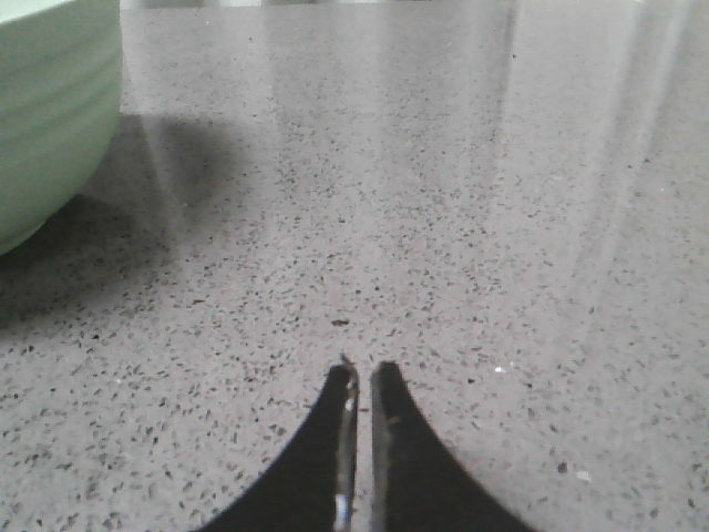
the surface at (548, 157) distance to camera (inches) ... 11
the surface at (83, 481)-the surface at (548, 293) closer to camera ... surface at (83, 481)
the surface at (158, 361) depth value (inches) ... 7
d(the surface at (548, 157), the surface at (548, 293)) (inches) ... 4
dist the surface at (158, 361) to the surface at (613, 130) (inches) ... 11
depth to the surface at (114, 99) (inches) ... 9
nearer item, the surface at (613, 130) vs the surface at (632, 327) ... surface at (632, 327)
